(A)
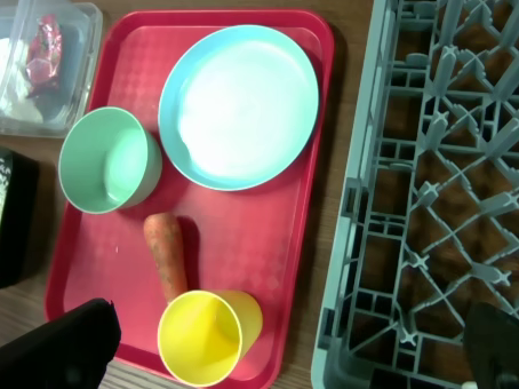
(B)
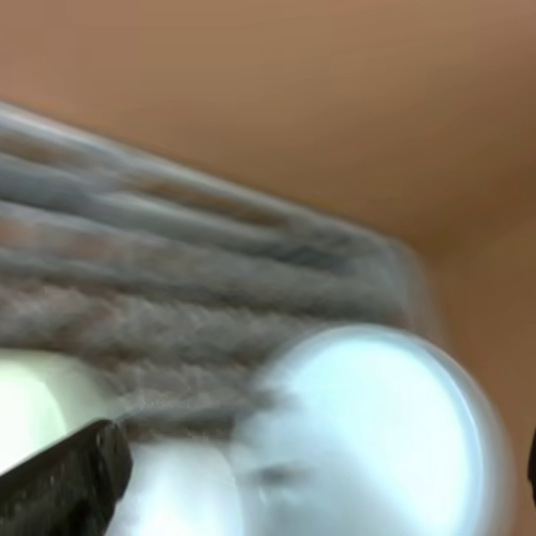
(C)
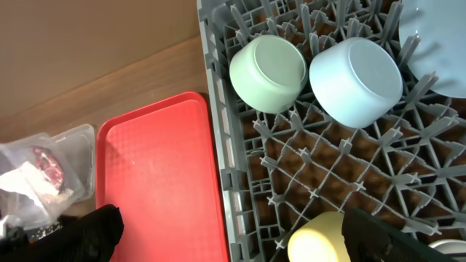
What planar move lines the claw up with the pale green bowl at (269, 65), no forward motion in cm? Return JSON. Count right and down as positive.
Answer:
{"right_cm": 5.1, "down_cm": -1.9}
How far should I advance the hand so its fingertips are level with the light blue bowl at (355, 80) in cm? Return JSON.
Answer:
{"value_cm": 19.3}
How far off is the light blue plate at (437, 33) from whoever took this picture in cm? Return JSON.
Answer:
{"value_cm": 29.5}
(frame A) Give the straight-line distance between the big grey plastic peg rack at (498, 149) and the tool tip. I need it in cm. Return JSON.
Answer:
{"value_cm": 28.2}
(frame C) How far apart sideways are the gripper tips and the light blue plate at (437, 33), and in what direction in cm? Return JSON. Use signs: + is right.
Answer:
{"right_cm": 25.9}
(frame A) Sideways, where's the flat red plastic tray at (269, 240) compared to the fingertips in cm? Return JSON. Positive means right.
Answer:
{"right_cm": -2.2}
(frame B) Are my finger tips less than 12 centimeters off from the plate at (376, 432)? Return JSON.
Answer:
{"value": false}
